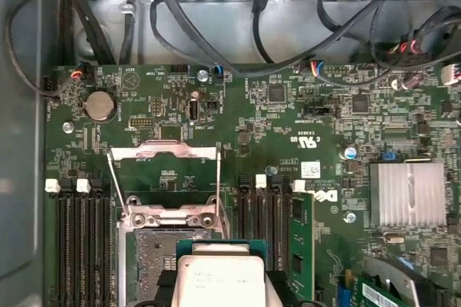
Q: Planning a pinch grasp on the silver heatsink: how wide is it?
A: The silver heatsink: about 4.6 cm.
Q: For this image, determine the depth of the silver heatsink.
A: Depth: 20.6 cm.
